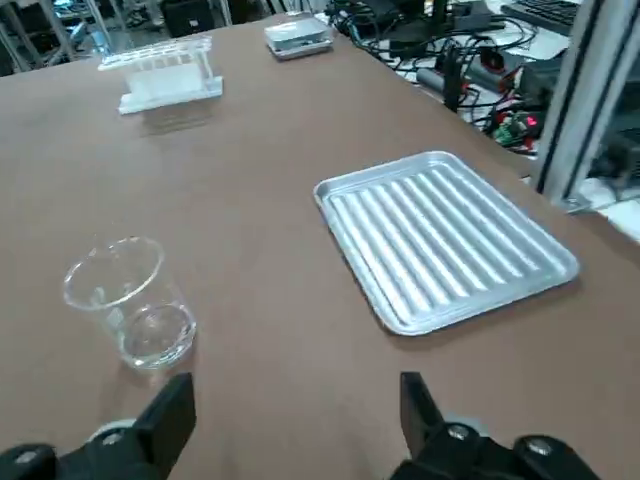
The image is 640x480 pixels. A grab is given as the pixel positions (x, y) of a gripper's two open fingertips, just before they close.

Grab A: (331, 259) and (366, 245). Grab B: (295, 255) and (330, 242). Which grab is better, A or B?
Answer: A

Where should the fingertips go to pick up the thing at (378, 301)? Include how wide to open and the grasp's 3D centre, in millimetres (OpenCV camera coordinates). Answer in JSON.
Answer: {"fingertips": [[335, 256], [363, 247]], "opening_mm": 33, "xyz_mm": [31, 12, 424]}

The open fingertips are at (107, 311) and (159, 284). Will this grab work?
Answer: No

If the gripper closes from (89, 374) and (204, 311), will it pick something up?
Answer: No

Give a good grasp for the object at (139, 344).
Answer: [[83, 329], [179, 269]]

